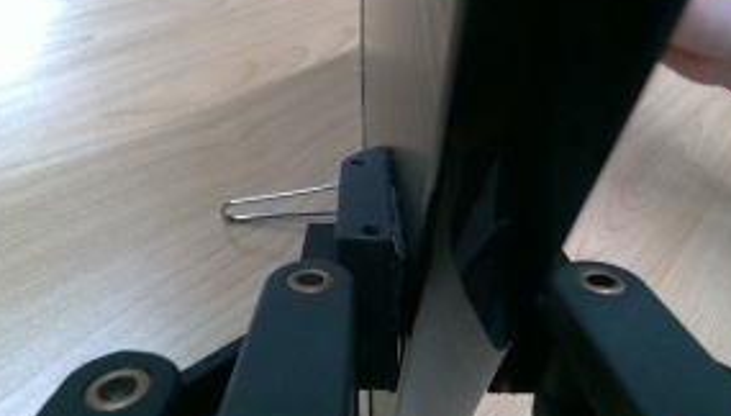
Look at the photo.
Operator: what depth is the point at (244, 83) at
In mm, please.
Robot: 337
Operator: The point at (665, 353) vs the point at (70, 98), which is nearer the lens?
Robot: point at (665, 353)
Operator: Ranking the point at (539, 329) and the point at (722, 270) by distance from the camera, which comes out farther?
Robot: point at (722, 270)
